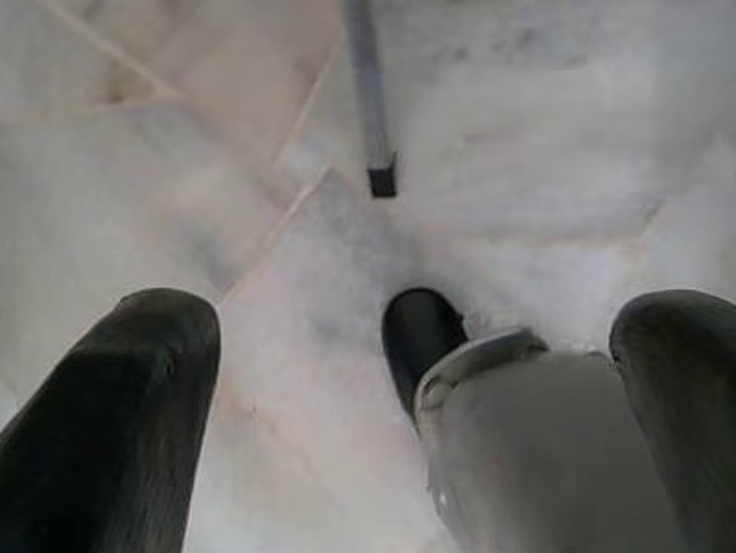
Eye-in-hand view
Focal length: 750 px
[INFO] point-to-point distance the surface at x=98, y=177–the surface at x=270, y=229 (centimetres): 16.1
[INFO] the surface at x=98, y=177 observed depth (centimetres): 66.1
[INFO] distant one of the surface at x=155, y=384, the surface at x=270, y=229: surface at x=270, y=229
